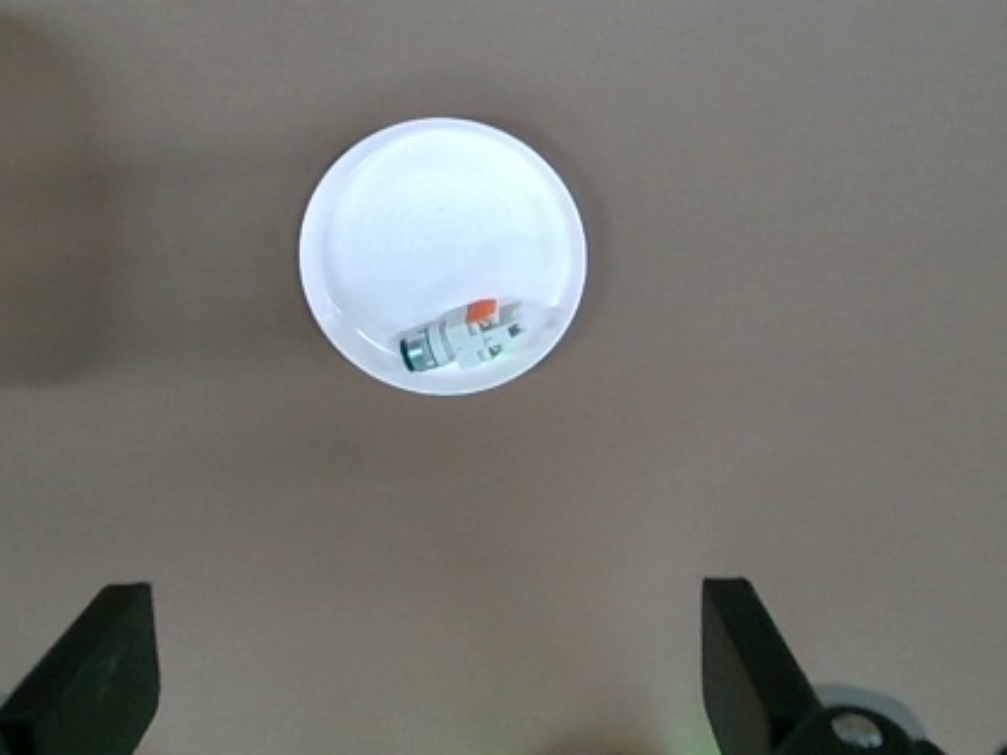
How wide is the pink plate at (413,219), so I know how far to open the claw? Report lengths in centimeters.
18.4 cm.

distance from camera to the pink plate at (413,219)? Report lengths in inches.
23.7 in.

